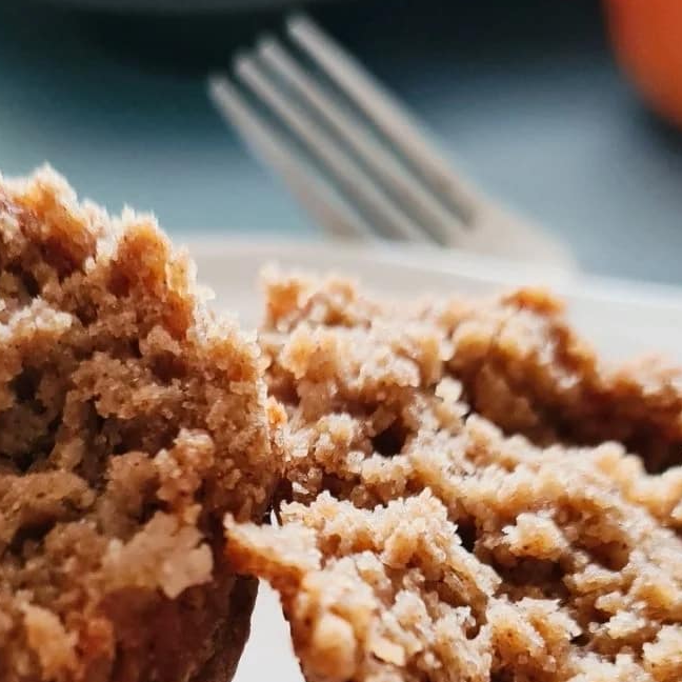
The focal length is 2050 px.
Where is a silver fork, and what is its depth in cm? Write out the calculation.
Position in the image: (360, 153)
Edges: (234, 64), (567, 266)
Size in the image = sqrt((567 - 234)^2 + (266 - 64)^2) = 389 px
Real size: about 5.2 cm
Distance from the camera = focal length * real size / size in the image = 2050 * 5.2 / 389 = 27.4 cm
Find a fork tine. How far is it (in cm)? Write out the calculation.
Position in the image: (364, 144)
Edges: (261, 40), (455, 237)
Size in the image = sqrt((455 - 261)^2 + (237 - 40)^2) = 276 px
Real size: about 3.7 cm
Distance from the camera = focal length * real size / size in the image = 2050 * 3.7 / 276 = 27.5 cm
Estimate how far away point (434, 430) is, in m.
0.194
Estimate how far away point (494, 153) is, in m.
0.297
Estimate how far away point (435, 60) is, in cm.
31.0
